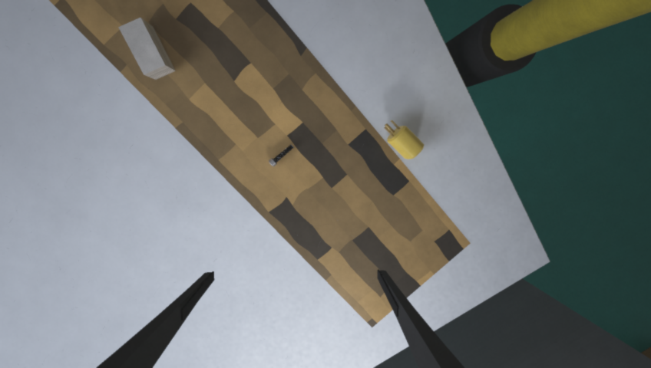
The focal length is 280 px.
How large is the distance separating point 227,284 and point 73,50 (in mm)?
381

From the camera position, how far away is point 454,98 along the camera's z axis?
418 mm

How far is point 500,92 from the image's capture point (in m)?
1.352

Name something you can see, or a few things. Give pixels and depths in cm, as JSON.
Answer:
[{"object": "bolt", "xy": [280, 156], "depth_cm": 40.2}, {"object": "block", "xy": [147, 48], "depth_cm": 35.0}, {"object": "plug", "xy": [404, 141], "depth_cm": 38.4}]

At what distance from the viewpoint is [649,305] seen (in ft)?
5.256

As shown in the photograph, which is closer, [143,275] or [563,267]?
[143,275]

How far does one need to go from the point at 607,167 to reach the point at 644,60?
1.760ft

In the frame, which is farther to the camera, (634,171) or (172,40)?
(634,171)

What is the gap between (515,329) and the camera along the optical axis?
54.1 cm

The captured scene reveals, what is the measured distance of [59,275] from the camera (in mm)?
413

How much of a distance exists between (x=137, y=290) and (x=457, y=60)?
60.6cm

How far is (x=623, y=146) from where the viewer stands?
1.444 m

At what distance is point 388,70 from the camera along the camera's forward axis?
0.405 m

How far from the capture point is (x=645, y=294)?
5.210ft

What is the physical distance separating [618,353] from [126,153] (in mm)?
776

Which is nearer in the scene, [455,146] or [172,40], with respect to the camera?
[172,40]

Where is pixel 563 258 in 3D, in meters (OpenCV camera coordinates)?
(1.274, 0.400, 1.514)

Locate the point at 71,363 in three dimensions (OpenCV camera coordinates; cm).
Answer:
(-38.9, 27.6, 43.4)
